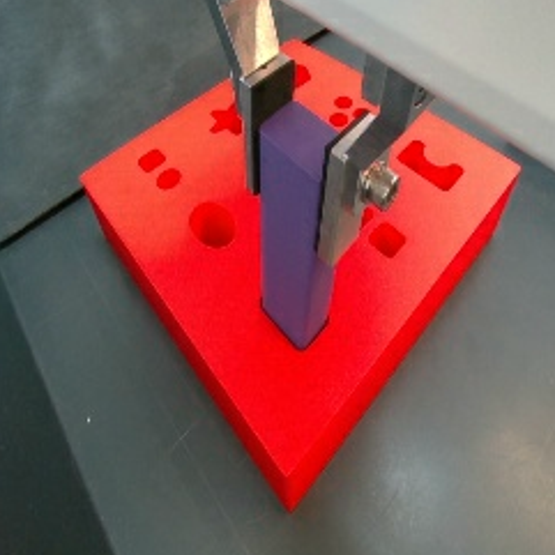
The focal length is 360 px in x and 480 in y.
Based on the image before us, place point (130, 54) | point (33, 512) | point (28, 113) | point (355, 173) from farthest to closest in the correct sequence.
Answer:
point (130, 54) → point (28, 113) → point (33, 512) → point (355, 173)

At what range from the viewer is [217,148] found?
0.906ft

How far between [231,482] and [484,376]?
164mm

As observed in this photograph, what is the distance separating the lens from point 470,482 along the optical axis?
7.76 inches

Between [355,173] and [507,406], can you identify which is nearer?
[355,173]

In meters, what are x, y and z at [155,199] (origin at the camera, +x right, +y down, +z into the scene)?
(-0.085, -0.041, 0.252)

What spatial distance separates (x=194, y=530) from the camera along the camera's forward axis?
7.61 inches

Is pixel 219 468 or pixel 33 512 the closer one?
pixel 33 512

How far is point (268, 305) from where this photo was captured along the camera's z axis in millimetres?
193

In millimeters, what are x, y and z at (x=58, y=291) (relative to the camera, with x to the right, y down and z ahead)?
(-173, 8, 282)

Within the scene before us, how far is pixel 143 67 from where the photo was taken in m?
0.36

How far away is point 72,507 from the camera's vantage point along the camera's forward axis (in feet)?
0.62

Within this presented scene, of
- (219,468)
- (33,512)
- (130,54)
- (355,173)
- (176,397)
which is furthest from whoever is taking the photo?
(130,54)

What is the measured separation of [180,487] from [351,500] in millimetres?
96

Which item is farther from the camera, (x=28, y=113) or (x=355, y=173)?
(x=28, y=113)

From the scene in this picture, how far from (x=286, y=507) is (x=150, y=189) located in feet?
0.59

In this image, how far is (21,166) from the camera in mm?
312

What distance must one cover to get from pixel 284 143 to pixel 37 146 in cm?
28.7

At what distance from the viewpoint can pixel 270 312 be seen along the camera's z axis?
0.19 metres

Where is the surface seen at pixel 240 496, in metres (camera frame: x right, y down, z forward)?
(-0.021, 0.092, 0.200)

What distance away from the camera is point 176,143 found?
0.924 ft

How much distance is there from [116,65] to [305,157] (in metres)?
0.30

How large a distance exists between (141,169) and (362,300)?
7.31 inches
